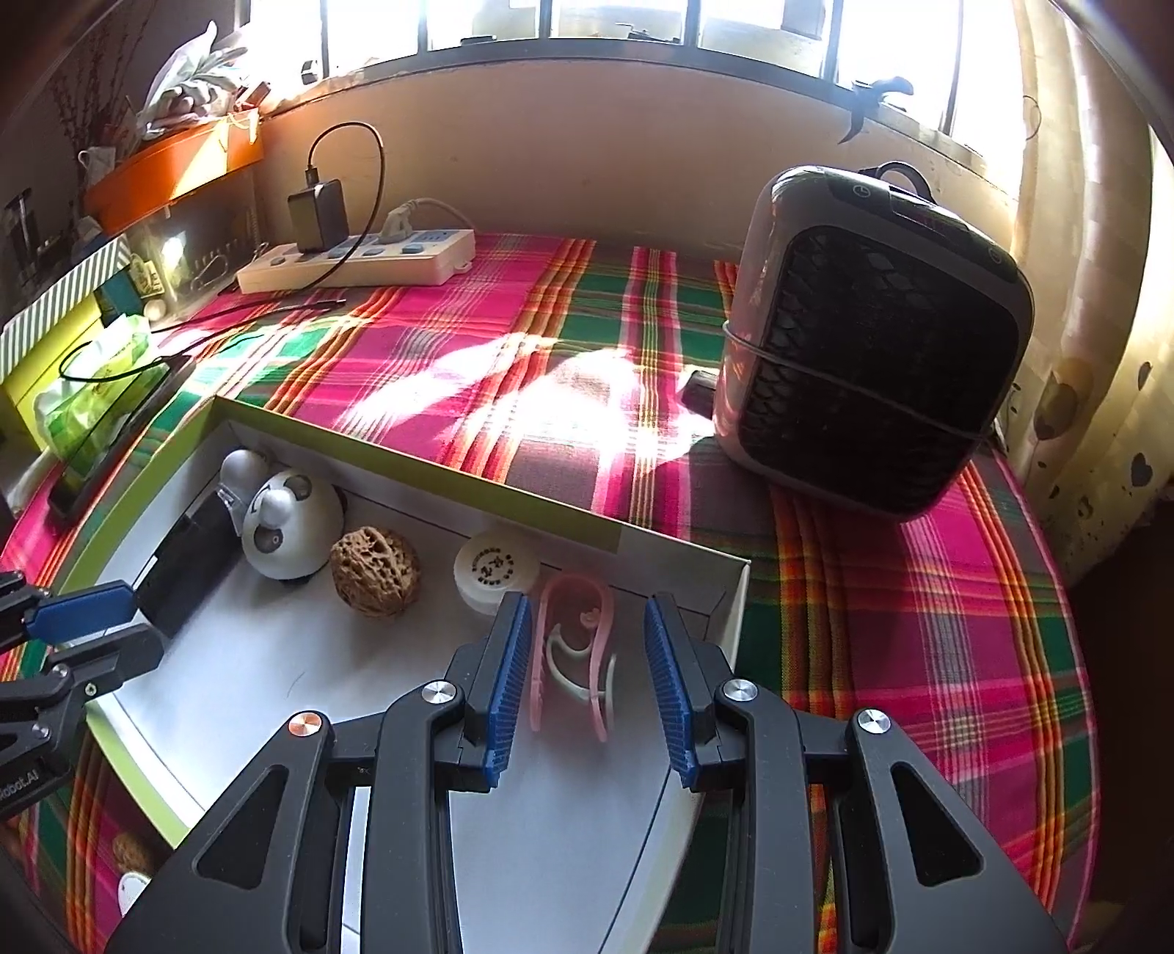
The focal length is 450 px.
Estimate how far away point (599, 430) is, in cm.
20.5
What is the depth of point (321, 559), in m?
0.146
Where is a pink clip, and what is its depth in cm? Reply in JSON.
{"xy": [596, 621], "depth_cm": 12.9}
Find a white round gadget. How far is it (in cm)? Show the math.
Pixel: (495, 564)
Edge pixels: (459, 591), (529, 547)
Apparent size = sqrt((529 - 459)**2 + (591 - 547)**2) = 83 px
True size ~ 2.5 cm
Depth = focal length * true size / apparent size = 450 * 2.5 / 83 = 13.6 cm
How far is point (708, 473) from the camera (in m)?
0.190
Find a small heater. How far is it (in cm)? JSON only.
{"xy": [878, 329], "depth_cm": 11.8}
